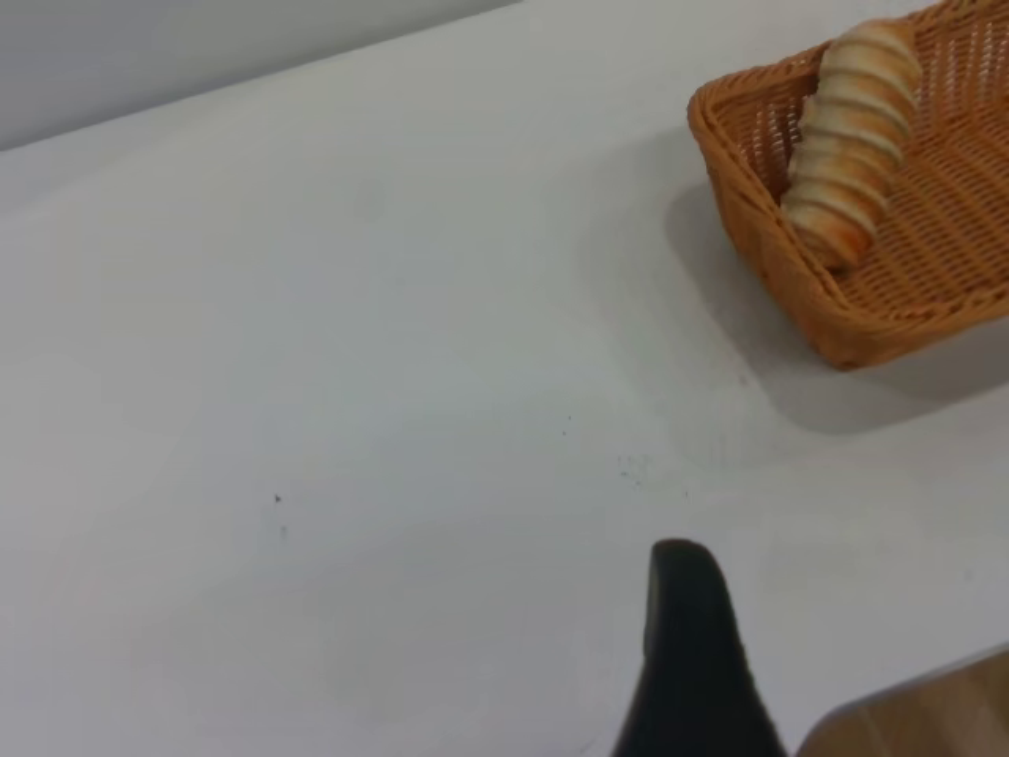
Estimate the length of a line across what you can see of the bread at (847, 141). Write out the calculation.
Actual size ≈ 6.1 cm
Endpoints: (800, 130), (906, 155)
Size in the image = √((906 - 800)² + (155 - 130)²) = 109 px
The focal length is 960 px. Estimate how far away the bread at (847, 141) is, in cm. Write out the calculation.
Distance from the camera = focal length · actual size / size in the image = 960 · 6.1 / 109 = 53.7 cm
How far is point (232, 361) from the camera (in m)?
0.60
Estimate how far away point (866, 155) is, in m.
0.54
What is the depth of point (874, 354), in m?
0.51
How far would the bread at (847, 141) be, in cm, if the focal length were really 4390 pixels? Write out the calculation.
Distance from the camera = focal length · actual size / size in the image = 4390 · 6.1 / 109 = 245.7 cm
